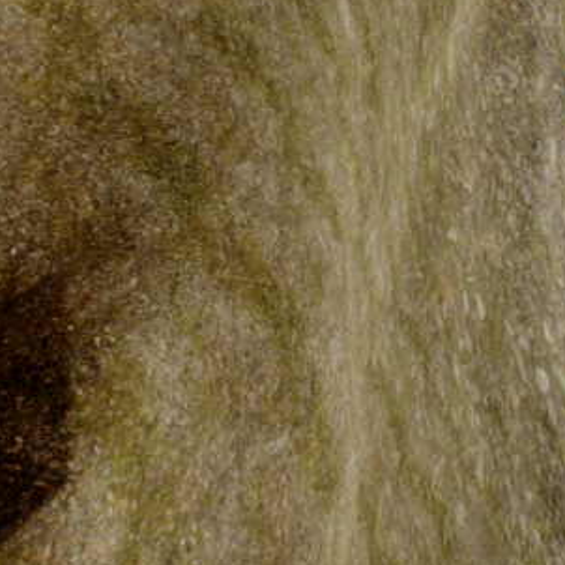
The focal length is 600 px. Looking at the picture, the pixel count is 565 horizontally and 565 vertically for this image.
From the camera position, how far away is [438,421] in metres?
20.2

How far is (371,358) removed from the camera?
55.1 ft

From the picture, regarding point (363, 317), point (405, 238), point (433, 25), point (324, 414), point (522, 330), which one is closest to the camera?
point (324, 414)

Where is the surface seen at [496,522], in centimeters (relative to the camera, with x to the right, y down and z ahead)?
(752, 822, 2140)

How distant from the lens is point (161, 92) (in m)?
10.1

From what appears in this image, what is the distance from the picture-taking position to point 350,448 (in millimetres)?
12400

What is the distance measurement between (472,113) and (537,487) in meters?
17.6

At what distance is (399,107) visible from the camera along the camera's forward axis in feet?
64.4

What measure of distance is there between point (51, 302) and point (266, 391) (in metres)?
3.67

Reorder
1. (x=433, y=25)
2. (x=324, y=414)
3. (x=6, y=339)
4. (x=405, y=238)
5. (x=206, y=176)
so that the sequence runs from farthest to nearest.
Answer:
1. (x=433, y=25)
2. (x=405, y=238)
3. (x=324, y=414)
4. (x=206, y=176)
5. (x=6, y=339)

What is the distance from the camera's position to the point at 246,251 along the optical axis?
33.7 ft

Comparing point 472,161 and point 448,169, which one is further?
point 472,161

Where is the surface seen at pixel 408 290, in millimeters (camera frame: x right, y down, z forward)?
(4337, 210, 20177)

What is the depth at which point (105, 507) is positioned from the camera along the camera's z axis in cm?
765

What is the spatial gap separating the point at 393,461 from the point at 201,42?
39.7 feet

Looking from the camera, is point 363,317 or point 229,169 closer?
point 229,169

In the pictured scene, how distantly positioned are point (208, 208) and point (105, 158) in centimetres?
181

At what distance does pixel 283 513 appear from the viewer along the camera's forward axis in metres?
10.3

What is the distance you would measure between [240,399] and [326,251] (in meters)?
3.74

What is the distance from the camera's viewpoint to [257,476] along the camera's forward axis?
9849mm

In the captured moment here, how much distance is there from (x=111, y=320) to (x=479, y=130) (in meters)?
26.8

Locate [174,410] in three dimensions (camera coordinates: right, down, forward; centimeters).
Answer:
(-144, 170, 859)

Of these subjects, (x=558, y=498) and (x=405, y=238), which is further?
(x=558, y=498)
